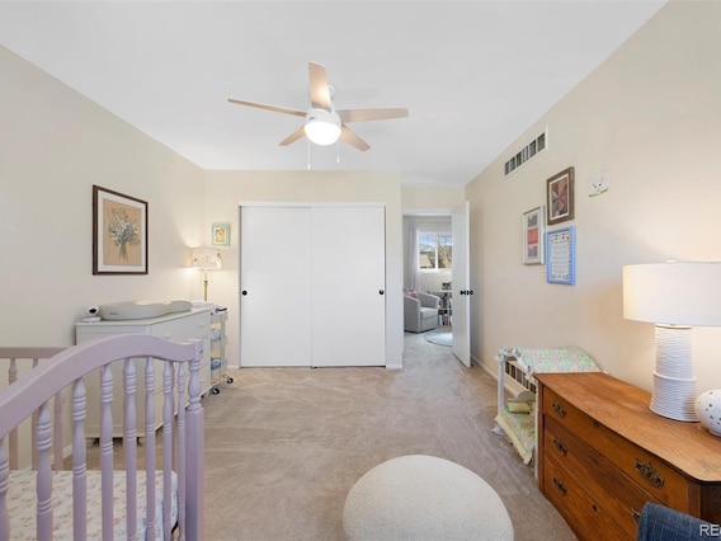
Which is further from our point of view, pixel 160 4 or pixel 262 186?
pixel 262 186

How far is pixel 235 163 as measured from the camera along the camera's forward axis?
3570 mm

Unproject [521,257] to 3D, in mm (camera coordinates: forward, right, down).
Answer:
(2713, 1434, -117)

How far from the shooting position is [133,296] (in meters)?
2.71

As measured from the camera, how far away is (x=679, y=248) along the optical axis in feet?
4.25

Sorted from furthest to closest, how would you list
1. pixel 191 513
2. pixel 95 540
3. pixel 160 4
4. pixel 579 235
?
pixel 579 235 > pixel 160 4 > pixel 191 513 > pixel 95 540

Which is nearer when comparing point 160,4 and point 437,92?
point 160,4

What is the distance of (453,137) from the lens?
2.77m

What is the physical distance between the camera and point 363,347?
3.79 metres

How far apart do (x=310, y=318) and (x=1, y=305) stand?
246 centimetres

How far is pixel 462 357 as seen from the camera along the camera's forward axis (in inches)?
149

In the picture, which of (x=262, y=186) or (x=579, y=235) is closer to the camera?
(x=579, y=235)

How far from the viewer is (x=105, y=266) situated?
7.93 feet

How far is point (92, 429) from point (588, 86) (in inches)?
152

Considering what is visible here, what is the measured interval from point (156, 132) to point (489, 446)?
3.61m

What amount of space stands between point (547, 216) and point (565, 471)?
166cm

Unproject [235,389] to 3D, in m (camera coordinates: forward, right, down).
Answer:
(3.15, -1.21, 1.17)

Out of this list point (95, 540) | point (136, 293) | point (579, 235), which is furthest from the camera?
point (136, 293)

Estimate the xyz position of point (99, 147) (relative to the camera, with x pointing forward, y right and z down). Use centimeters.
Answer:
(238, -188, -89)

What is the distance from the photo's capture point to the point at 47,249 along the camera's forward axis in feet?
6.58

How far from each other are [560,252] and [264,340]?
3.20 meters

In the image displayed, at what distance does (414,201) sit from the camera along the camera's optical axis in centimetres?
438

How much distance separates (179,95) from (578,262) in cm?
289
